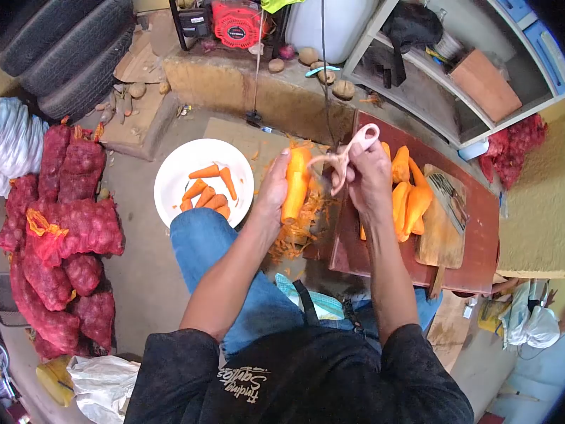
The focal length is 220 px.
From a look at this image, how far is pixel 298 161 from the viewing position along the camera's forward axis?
14.77 inches

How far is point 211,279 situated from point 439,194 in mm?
635

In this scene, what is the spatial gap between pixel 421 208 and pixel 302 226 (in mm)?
507

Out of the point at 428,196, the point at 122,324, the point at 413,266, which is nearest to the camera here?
the point at 428,196

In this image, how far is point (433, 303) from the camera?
482 millimetres

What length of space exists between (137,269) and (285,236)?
0.69 m

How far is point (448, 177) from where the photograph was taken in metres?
0.53

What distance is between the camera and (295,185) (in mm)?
366

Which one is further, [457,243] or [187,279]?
[457,243]

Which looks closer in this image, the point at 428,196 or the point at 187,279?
the point at 187,279

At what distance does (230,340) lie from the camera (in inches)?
14.67

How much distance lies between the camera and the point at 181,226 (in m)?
0.38

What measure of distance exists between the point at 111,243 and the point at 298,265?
2.632 ft

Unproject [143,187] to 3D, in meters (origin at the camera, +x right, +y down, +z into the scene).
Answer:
(-0.636, -0.119, 0.841)

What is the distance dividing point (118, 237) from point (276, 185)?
2.543ft

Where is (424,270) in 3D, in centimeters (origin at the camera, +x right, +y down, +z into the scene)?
(40.6, 16.1, 50.3)

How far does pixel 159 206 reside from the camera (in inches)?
27.02

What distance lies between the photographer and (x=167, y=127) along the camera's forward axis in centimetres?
84.9

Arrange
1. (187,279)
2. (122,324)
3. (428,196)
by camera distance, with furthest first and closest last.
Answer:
1. (122,324)
2. (428,196)
3. (187,279)

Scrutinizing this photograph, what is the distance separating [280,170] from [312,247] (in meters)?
0.59

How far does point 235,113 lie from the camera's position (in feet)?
2.96

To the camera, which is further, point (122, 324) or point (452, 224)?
point (122, 324)

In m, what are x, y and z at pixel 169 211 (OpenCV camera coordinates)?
(-0.422, -0.004, 0.735)
